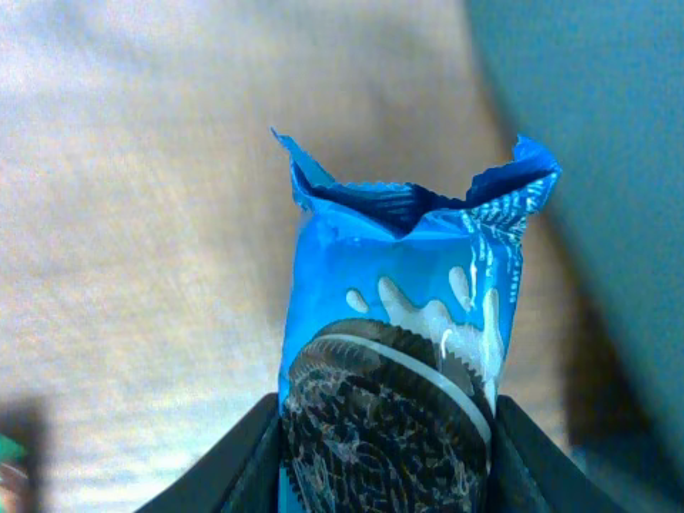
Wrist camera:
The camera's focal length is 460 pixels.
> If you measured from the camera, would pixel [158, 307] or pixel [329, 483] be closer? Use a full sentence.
Comparing pixel [158, 307] and pixel [329, 483], the smaller distance from the camera belongs to pixel [329, 483].
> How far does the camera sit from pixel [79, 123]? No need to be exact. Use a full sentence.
The camera is separated from pixel [79, 123] by 8 inches.
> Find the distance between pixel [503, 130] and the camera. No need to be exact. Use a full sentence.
Pixel [503, 130] sits 7 inches from the camera.
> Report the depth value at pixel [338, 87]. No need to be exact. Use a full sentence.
The estimated depth of pixel [338, 87] from the camera is 8 inches.
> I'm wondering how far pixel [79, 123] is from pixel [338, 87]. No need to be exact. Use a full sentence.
Pixel [338, 87] and pixel [79, 123] are 4 inches apart.
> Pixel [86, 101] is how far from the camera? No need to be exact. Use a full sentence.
Pixel [86, 101] has a depth from the camera of 8 inches.
